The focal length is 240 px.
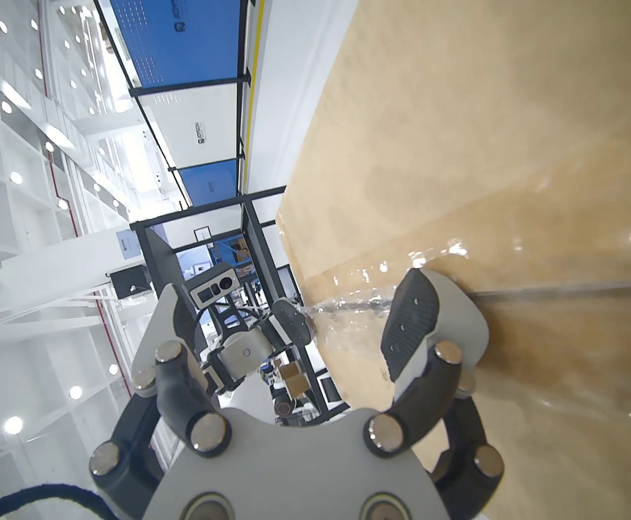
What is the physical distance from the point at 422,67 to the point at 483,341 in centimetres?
8.9

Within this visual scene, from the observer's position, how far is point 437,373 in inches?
2.74

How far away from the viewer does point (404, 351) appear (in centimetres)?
8.5

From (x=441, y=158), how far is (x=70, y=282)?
159.29 inches

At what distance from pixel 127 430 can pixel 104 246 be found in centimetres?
386.7

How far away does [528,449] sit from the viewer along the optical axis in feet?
0.256

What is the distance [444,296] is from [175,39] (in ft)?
8.126

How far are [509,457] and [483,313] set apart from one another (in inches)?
2.48

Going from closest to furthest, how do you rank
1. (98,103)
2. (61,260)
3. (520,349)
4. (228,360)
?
(520,349)
(228,360)
(61,260)
(98,103)

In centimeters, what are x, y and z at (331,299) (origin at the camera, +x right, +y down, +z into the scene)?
(2.0, 3.4, 20.9)

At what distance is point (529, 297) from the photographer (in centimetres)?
6.5

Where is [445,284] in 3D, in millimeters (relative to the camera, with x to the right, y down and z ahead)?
(50, 8, 85)

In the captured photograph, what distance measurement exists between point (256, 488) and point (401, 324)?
6.7 cm

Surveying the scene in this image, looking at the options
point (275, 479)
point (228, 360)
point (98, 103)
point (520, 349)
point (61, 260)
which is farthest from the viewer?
point (98, 103)

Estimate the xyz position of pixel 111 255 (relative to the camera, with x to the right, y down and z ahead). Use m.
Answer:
(-2.518, -0.088, 2.997)

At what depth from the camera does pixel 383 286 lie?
133 millimetres

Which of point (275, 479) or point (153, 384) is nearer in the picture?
point (275, 479)

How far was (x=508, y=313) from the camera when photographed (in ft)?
0.238

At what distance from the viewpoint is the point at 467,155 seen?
67mm

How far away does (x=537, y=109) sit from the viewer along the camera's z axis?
0.047m

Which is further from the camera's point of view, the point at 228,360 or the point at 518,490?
the point at 228,360

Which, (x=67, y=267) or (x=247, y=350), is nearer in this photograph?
(x=247, y=350)

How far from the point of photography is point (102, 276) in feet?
9.659
